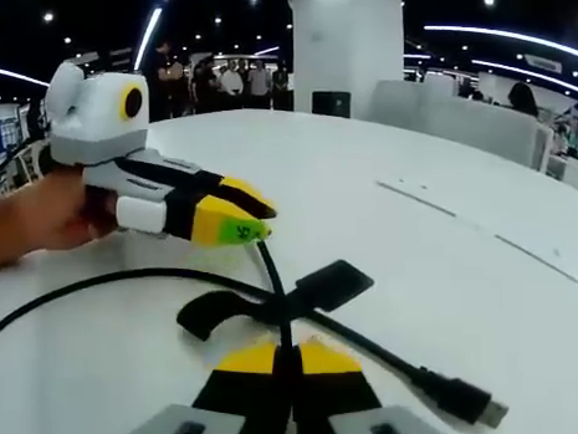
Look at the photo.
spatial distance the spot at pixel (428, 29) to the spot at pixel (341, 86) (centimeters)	326
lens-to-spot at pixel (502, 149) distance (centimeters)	66
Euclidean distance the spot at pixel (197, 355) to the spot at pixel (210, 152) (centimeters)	48
